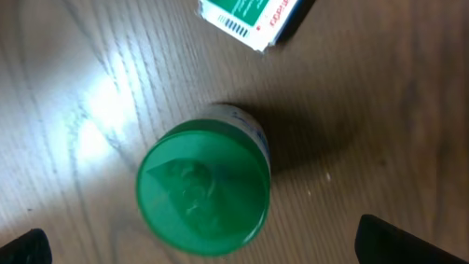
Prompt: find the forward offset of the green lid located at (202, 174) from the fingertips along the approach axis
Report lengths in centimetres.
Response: 4.8 centimetres

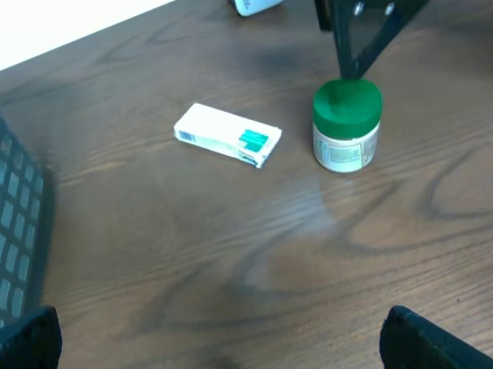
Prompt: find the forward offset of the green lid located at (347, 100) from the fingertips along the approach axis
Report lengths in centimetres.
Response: 29.8 centimetres

